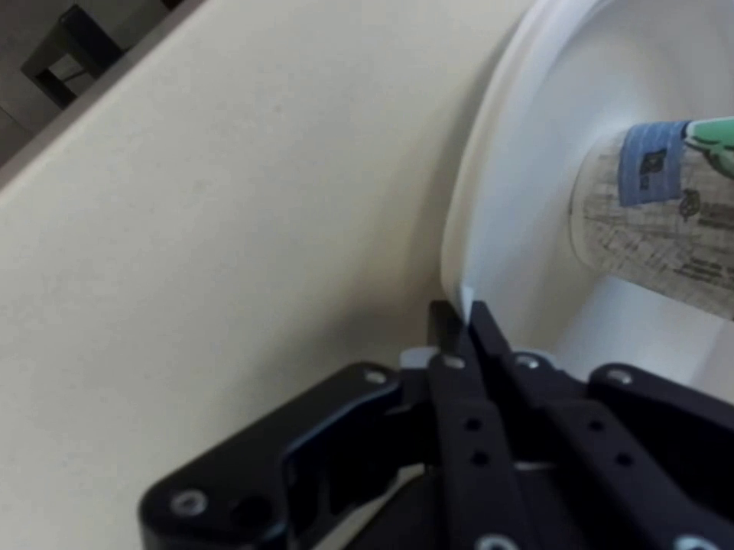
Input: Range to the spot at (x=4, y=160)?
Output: 837 mm
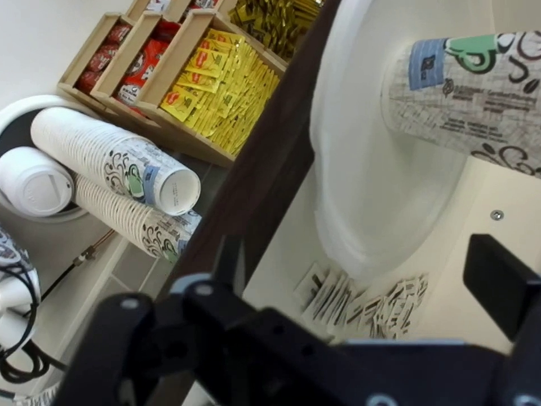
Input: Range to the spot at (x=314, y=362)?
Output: 81 mm
